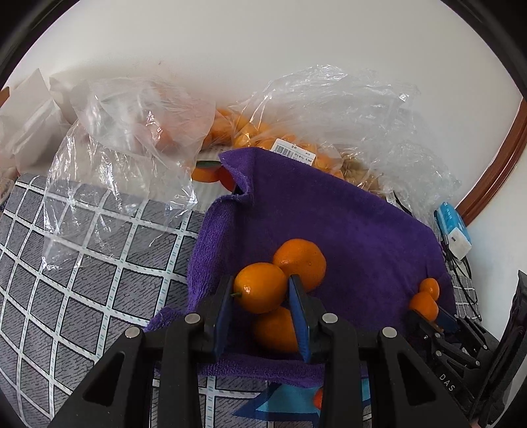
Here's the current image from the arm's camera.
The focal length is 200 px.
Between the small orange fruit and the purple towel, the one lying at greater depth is the purple towel.
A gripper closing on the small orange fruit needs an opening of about 2.9 centimeters.
